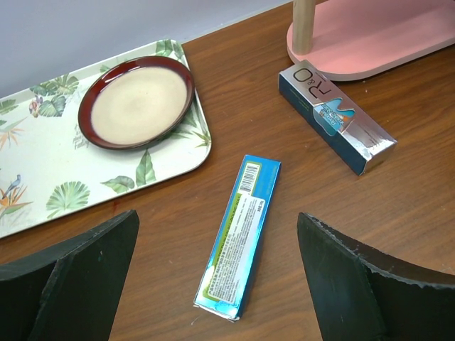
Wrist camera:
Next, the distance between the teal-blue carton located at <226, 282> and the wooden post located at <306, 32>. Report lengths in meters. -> Close to 0.363 meters.
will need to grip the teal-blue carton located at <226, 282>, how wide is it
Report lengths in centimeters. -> roughly 4.9 centimeters
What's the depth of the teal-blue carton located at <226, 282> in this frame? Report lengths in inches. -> Estimated at 11.5 inches.
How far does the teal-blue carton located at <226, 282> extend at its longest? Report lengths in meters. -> It comes to about 0.185 meters.
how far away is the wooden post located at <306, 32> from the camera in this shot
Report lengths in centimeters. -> Somewhere near 40.8 centimeters.
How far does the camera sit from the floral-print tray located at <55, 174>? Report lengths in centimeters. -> The depth is 44.7 centimeters.
